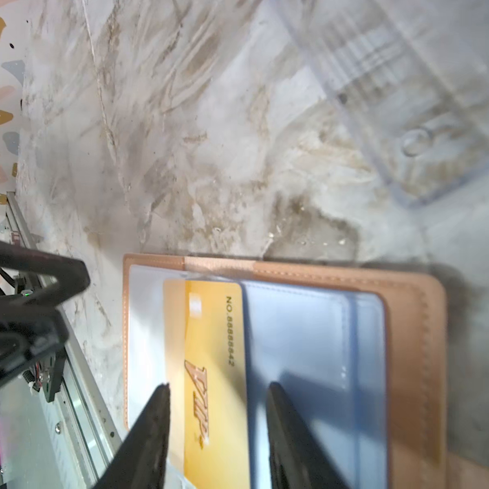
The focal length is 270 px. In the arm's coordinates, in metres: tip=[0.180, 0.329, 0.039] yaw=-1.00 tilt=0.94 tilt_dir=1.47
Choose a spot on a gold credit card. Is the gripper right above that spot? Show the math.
Gold credit card: at (210, 338)
Going straight down, the gripper lands at: (243, 386)
Error right in the image ≈ -0.017 m
Error up in the image ≈ 0.014 m
Image right, in the arm's axes = (cos(yaw), sin(yaw)) = (cos(-1.00), sin(-1.00)) = (0.540, -0.841)
Image up, in the arm's axes = (-sin(yaw), cos(yaw)) = (0.841, 0.540)
Move = error right × image right + error up × image up = -0.017 × (0.540, -0.841) + 0.014 × (0.841, 0.540) = (0.003, 0.022) m
Target = tip + move = (0.180, 0.329) + (0.003, 0.022) = (0.183, 0.351) m
Distance to move = √(0.003² + 0.022²) = 0.022 m
Lined up (within 0.02 m)? 0.022 ≥ 0.02, so no
